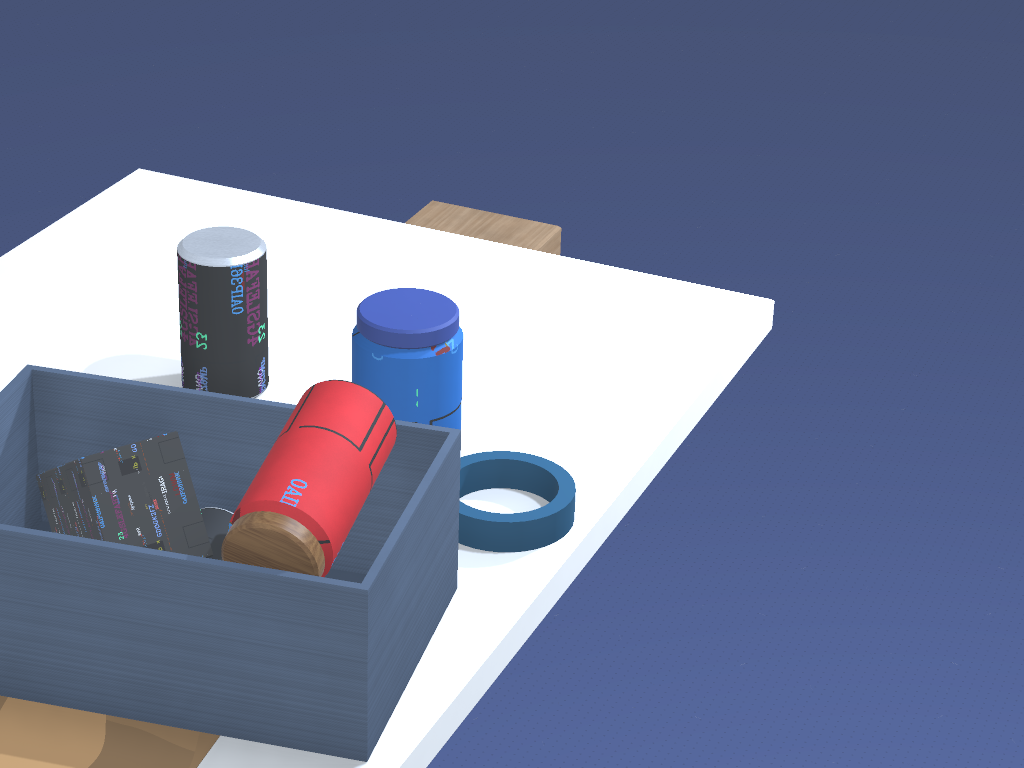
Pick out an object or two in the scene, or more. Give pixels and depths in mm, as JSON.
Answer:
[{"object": "jar", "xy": [411, 354], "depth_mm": 1654}]

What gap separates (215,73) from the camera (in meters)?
4.848

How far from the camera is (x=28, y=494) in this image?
1603mm

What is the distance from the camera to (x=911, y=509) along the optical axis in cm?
336.7

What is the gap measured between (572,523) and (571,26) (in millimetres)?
3633

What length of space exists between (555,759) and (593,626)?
293 millimetres

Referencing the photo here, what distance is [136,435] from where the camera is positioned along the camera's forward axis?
62.23 inches

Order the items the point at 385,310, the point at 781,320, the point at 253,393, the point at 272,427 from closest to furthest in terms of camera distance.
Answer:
the point at 272,427, the point at 385,310, the point at 253,393, the point at 781,320

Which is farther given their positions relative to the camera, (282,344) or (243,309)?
(282,344)

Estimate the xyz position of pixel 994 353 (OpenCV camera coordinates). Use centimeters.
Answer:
(77.5, -4.9, 381.8)

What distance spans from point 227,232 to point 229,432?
0.873 feet

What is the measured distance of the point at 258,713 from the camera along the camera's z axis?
1.410 m

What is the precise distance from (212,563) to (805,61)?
382.2cm

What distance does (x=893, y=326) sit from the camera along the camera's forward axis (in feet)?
12.778

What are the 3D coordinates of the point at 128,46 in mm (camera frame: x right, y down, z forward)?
(-803, -706, 4975)

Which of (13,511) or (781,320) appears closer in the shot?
(13,511)

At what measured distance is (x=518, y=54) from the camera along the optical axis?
5008 mm

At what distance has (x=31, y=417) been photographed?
5.213ft
